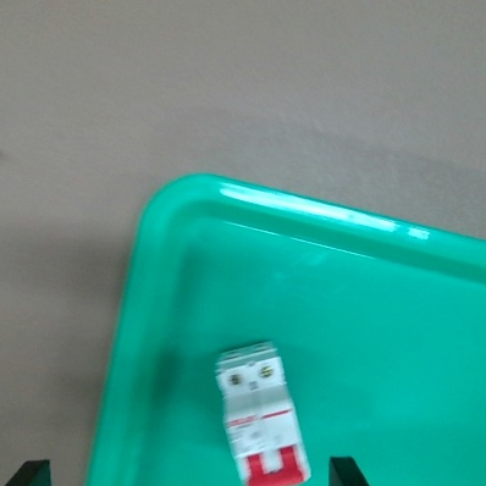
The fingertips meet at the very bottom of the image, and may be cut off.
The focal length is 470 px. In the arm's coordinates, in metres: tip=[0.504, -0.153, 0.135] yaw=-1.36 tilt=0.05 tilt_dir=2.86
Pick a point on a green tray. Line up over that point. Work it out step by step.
Green tray: pixel (445, 354)
Where the gripper would land: (207, 353)
Error right in the image ≈ 0.151 m
Error up in the image ≈ -0.002 m
Image right, in the arm's axes = (cos(yaw), sin(yaw)) = (cos(-1.36), sin(-1.36)) = (0.209, -0.978)
Image up, in the arm's axes = (-sin(yaw), cos(yaw)) = (0.978, 0.209)
Move = error right × image right + error up × image up = 0.151 × (0.209, -0.978) + (-0.002) × (0.978, 0.209) = (0.030, -0.148) m
Goal = tip + move = (0.504, -0.153) + (0.030, -0.148) = (0.534, -0.301) m
Distance to move = √(0.030² + (-0.148)²) = 0.151 m
Lined up before moving (within 0.02 m)? 0.151 ≥ 0.02, so no
